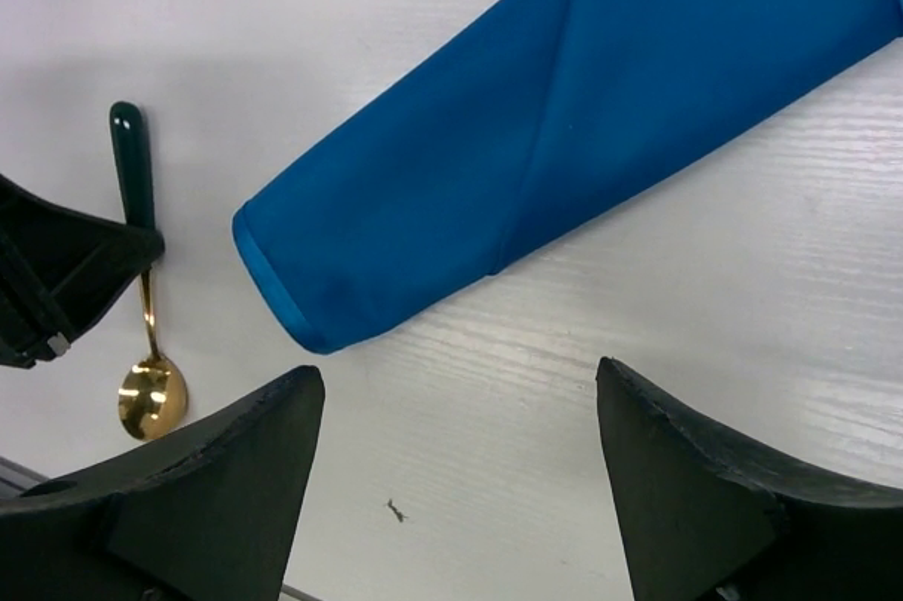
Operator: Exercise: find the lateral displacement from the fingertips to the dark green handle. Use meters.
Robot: Left: 0.173 m.
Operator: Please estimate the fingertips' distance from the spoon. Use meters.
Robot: 0.248 m.
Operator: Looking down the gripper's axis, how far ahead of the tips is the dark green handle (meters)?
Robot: 0.180 m.
